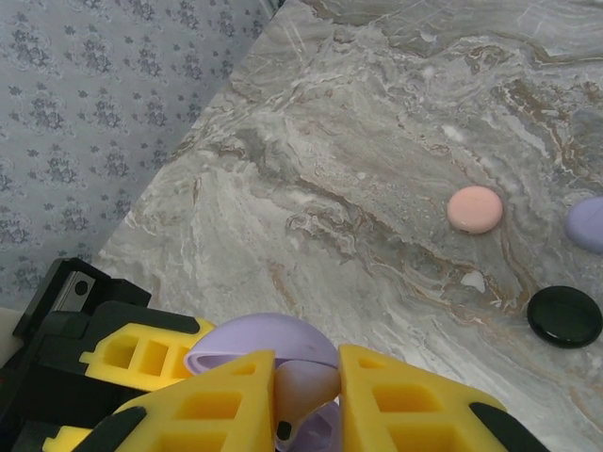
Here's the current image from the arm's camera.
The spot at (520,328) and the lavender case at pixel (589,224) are four inches apart.
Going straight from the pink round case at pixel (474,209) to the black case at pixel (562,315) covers five inches.
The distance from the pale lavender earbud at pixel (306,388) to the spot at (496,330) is eleven inches.
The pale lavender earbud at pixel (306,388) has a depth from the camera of three inches.
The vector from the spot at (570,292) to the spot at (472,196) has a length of five inches.
